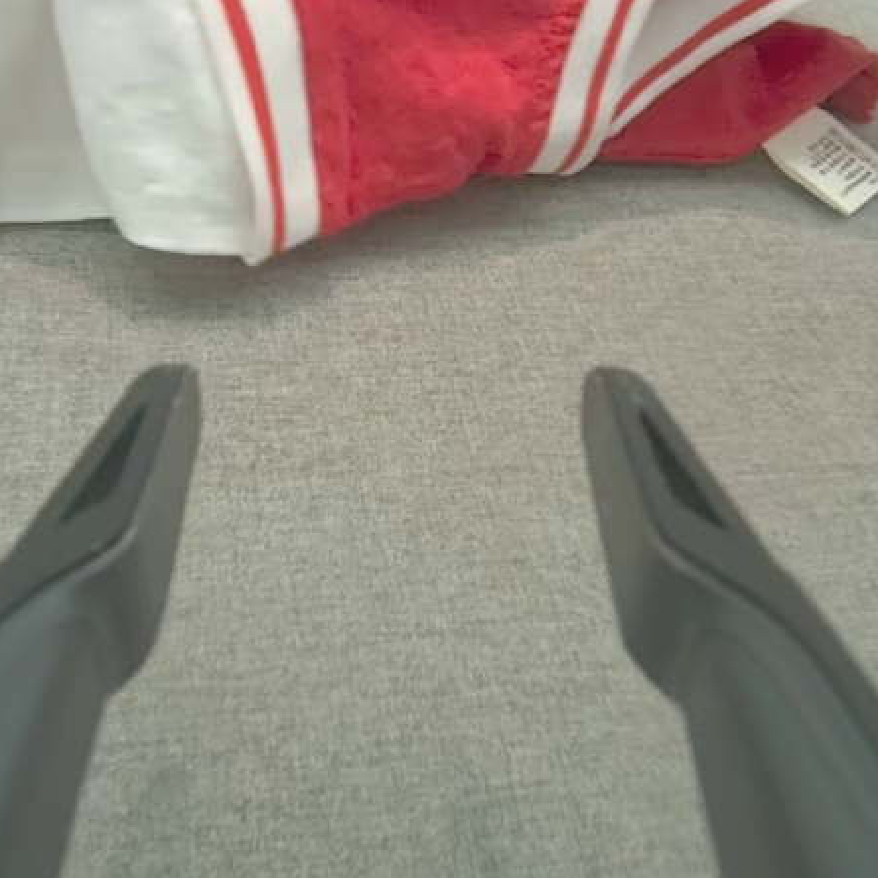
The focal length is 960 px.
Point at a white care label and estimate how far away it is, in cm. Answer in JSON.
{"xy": [819, 152], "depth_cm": 27.3}
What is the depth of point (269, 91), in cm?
18.6
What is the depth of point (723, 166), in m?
0.279
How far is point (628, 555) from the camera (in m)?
0.087
